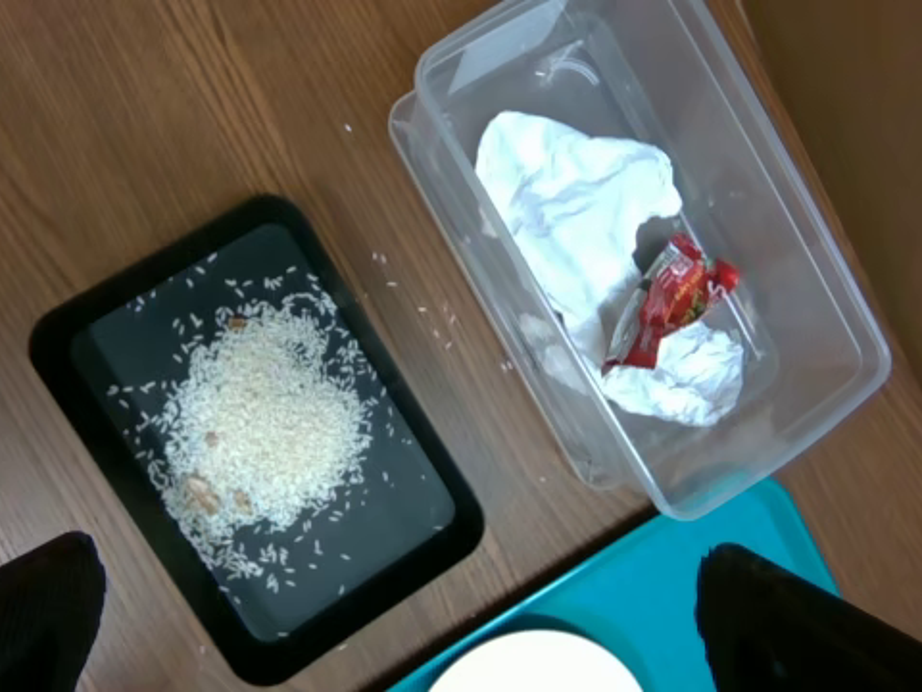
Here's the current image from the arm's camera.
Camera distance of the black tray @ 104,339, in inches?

about 16.1 inches

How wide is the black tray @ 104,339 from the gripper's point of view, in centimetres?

about 20.1 centimetres

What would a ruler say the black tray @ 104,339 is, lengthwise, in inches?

about 11.4 inches

